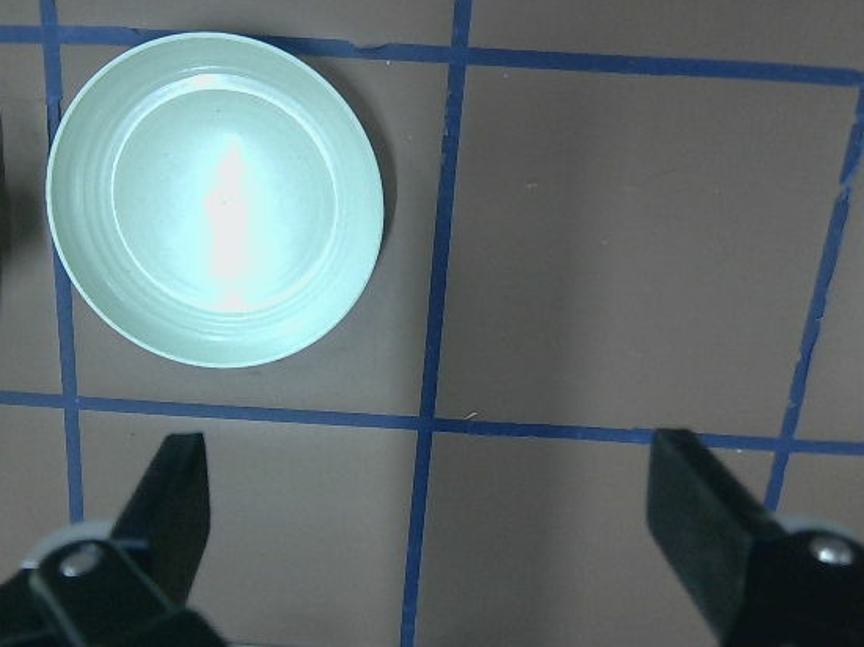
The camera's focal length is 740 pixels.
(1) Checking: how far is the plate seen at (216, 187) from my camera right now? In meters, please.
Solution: around 0.448 meters
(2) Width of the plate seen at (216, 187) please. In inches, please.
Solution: around 7.8 inches
